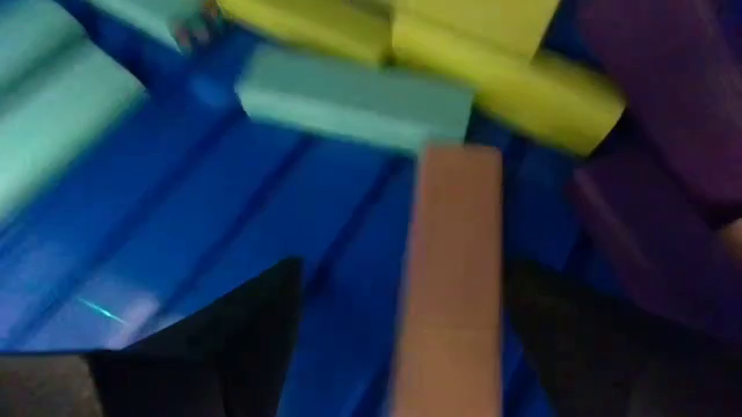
<question>What's the depth to the tan block at column 450, row 278? A rough figure will do. Tell me briefly.</question>
<answer>That's 10 cm.</answer>
<question>Relative to the TCP, is the tan block at column 450, row 278 off to the right? Reply YES or NO.</question>
<answer>YES</answer>
